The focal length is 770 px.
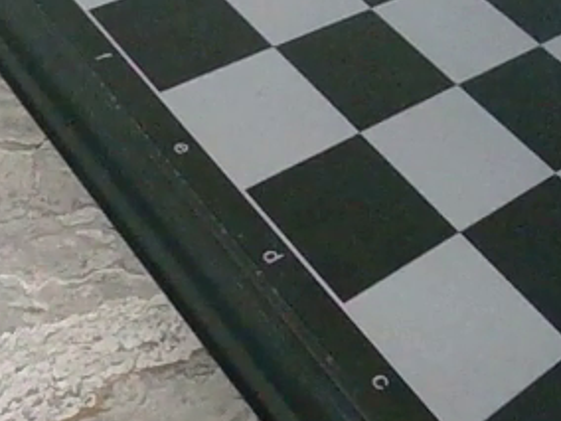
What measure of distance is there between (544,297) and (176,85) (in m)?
0.112

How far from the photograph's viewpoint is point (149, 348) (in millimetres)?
211

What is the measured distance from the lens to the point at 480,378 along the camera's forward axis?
0.572ft

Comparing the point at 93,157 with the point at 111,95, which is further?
the point at 93,157

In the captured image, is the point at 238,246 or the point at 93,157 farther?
the point at 93,157

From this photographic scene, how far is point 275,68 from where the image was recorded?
22.8 centimetres

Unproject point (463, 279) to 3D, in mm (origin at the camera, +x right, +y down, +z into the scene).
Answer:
(45, 17, 191)

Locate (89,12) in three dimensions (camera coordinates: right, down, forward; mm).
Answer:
(-57, -58, 230)

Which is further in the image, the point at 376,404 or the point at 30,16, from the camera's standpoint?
the point at 30,16

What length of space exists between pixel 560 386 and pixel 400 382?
0.038m

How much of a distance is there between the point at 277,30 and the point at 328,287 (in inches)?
3.61

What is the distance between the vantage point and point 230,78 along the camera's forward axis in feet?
0.729

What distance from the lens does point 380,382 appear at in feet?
0.558

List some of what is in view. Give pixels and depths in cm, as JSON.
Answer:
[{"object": "black-and-white checkered board", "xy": [411, 109], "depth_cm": 22.6}]

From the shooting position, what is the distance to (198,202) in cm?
19.2

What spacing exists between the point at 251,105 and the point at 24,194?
77 millimetres

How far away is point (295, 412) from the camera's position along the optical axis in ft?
0.626

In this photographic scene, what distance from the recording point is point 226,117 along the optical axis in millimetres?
212
